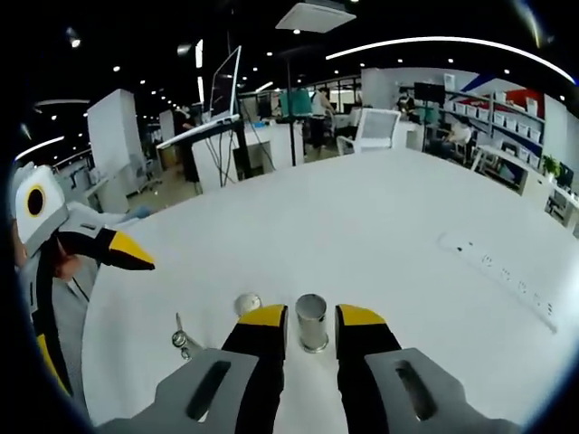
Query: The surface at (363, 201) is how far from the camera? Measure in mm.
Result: 357 mm
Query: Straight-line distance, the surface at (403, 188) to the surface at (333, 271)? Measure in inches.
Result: 11.8 in
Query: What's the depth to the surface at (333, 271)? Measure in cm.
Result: 21.8 cm
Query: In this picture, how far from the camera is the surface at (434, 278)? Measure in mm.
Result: 185 mm
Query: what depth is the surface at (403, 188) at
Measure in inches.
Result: 15.7 in
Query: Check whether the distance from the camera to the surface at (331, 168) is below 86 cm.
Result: yes
